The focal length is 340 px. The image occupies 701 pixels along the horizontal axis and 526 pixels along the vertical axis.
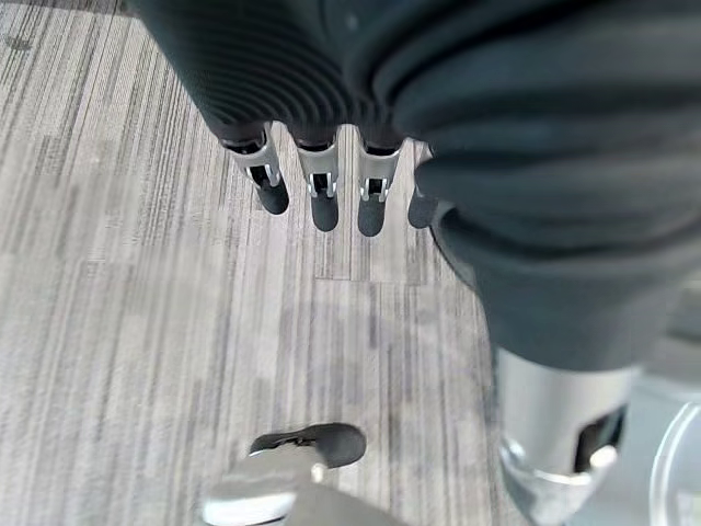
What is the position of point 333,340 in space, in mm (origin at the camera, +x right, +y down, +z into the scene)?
(-43, 102, 616)

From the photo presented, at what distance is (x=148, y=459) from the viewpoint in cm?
52.0

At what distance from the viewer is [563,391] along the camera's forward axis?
0.072 meters

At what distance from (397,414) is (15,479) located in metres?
0.578

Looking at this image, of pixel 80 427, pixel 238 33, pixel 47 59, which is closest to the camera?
pixel 238 33

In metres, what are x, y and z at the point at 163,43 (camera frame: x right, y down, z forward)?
(-0.038, -0.048, 0.068)

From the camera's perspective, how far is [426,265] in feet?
2.264

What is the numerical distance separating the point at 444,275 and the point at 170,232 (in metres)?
0.520

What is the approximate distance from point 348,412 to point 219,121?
56.7 cm

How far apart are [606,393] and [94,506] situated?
2.215ft

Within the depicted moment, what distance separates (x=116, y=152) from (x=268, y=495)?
63.9 centimetres

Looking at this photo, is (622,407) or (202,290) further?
(202,290)

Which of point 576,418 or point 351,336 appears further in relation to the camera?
point 351,336

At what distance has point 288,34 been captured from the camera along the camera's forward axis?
0.200ft

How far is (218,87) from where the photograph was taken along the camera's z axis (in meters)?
0.077

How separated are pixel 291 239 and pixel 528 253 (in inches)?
24.00

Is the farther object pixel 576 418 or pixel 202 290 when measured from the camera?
pixel 202 290

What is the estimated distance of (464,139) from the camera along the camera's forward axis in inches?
2.28

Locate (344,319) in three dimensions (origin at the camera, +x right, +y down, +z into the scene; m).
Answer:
(-0.024, 0.066, 0.630)

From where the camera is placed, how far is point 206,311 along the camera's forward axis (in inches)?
23.06

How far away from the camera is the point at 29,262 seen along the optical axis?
0.548m

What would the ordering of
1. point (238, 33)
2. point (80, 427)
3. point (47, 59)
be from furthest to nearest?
point (47, 59), point (80, 427), point (238, 33)

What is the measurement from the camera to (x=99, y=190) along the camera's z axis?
597mm
